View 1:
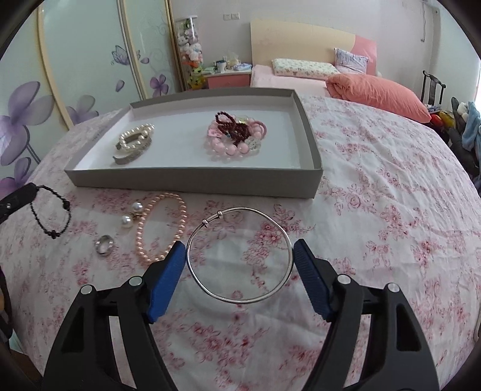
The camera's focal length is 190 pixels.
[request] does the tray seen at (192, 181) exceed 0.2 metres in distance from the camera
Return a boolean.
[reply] false
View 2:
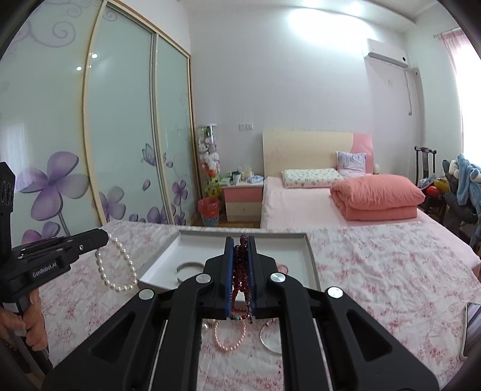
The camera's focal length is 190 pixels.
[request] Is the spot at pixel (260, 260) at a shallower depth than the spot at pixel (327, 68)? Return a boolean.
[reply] true
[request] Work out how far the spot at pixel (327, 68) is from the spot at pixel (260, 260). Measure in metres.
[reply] That's roughly 2.641 metres.
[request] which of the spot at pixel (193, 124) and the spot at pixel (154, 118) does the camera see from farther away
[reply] The spot at pixel (193, 124) is further away.
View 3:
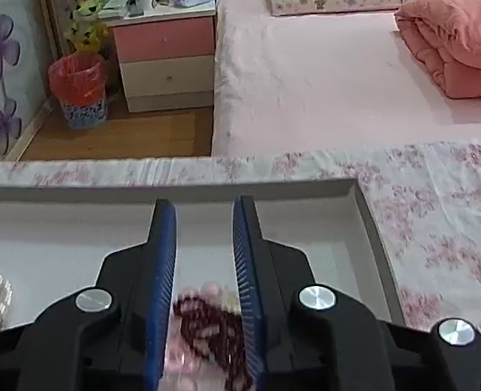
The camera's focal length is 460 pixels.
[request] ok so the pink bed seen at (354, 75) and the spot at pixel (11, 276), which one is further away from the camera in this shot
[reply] The pink bed seen at (354, 75) is the farther one.
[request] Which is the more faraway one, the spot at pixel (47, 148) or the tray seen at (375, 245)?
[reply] Probably the spot at pixel (47, 148).
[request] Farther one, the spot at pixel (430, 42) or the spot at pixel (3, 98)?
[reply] Farther: the spot at pixel (3, 98)
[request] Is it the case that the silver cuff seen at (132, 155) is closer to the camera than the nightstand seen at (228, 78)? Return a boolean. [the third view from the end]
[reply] true
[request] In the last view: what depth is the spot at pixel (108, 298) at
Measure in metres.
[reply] Somewhere near 0.082 metres.
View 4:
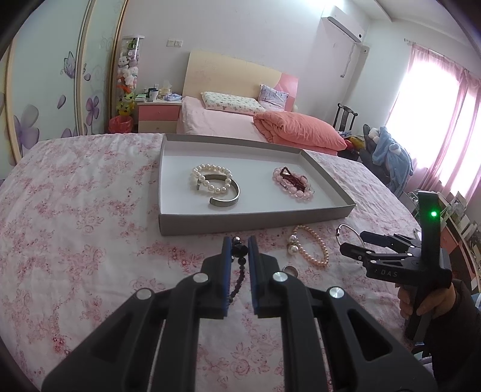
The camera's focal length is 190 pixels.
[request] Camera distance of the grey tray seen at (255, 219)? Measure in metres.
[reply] Approximately 0.219 metres.
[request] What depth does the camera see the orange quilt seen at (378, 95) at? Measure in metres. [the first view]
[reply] 0.732 metres or so.
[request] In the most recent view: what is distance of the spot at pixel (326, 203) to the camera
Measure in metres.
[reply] Roughly 0.334 metres.
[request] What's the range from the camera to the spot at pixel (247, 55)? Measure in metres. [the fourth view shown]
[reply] I'd estimate 1.772 metres.
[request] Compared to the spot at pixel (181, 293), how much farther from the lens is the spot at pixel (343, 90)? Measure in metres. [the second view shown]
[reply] Around 1.788 metres deeper.
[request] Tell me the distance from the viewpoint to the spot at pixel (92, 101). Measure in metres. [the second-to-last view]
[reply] The camera is 1.889 metres from the spot at pixel (92, 101).
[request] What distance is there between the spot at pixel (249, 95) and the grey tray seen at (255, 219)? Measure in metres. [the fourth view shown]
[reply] Estimated: 2.260 metres.
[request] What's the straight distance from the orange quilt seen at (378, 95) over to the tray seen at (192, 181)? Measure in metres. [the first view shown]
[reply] Estimated: 1.175 metres.
